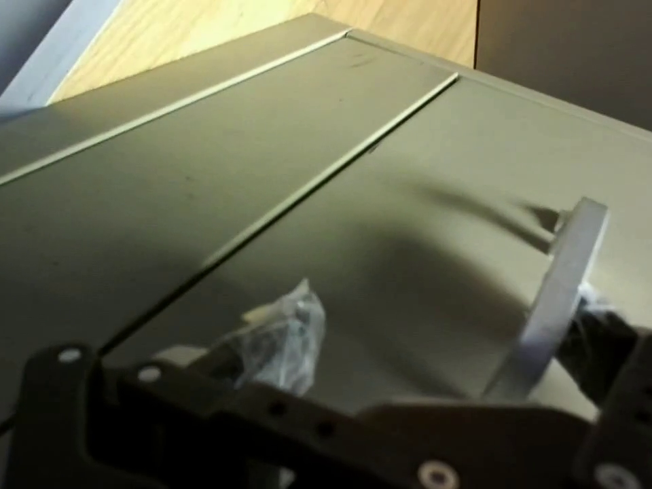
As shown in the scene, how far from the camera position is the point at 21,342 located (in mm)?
135

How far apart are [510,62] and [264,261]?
2.505 feet

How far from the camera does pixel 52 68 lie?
22.8 cm

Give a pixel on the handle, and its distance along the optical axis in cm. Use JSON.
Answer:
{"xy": [557, 291], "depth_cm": 15.0}

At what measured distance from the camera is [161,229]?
0.583 ft

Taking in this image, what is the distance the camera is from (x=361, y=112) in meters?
0.268

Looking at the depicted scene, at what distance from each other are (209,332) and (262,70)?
0.630ft

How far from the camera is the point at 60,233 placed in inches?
6.61

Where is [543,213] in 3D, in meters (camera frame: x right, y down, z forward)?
(0.094, -0.013, 0.221)

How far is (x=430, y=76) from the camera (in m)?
0.315

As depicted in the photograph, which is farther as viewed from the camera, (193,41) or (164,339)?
(193,41)

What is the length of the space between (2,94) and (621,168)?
300mm

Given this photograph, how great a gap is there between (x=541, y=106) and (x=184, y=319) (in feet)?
0.826

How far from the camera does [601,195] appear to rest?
0.238m

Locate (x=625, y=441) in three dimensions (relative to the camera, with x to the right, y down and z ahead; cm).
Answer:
(4.5, 3.0, 7.8)

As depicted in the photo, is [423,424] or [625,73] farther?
[625,73]

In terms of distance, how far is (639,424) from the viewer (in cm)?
8.4

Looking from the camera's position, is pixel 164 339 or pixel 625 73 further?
pixel 625 73
